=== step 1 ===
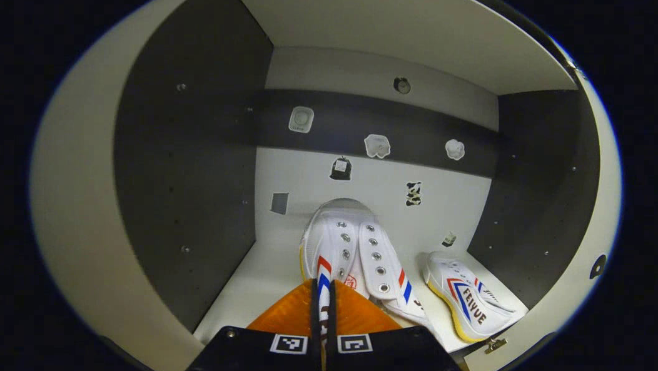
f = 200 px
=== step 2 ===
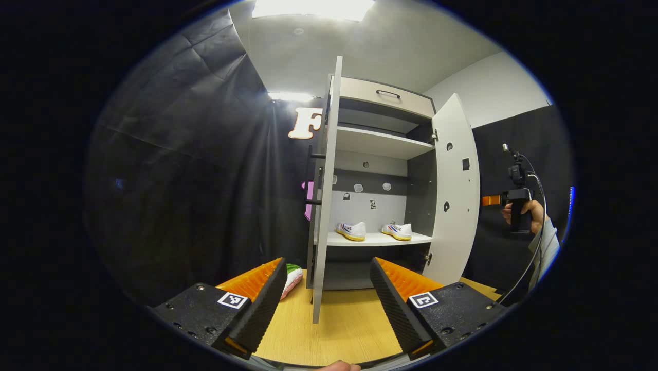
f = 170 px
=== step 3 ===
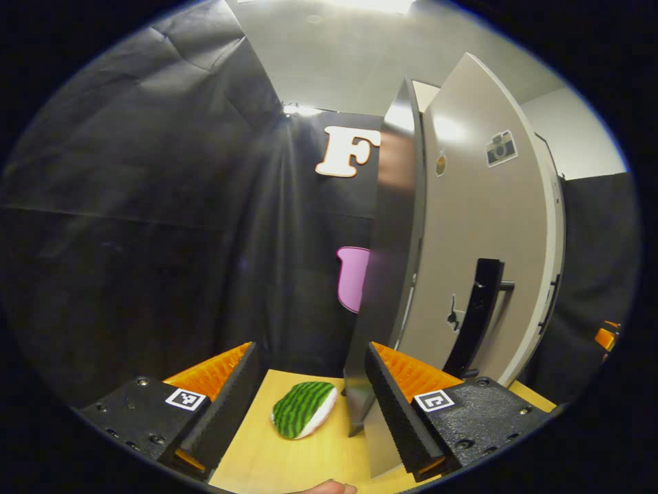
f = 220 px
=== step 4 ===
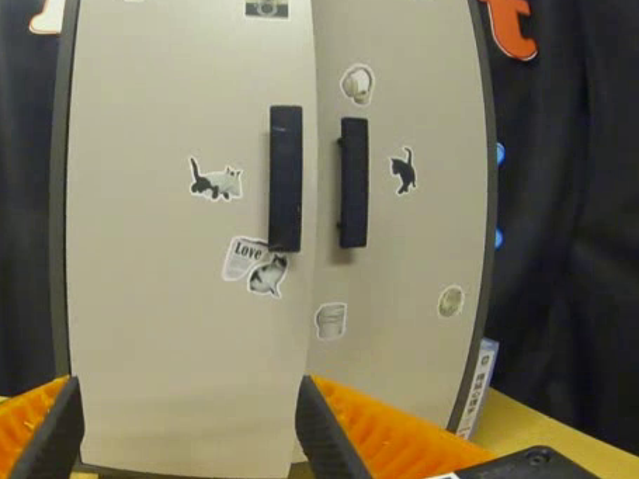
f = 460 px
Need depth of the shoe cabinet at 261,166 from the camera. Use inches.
16.8
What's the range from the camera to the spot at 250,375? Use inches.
17.7
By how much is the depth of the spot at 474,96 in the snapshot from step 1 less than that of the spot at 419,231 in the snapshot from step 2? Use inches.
14.8
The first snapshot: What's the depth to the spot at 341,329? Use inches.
2.9
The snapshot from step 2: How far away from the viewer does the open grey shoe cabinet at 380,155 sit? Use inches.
34.6
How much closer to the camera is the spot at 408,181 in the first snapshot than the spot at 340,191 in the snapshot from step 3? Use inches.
23.0
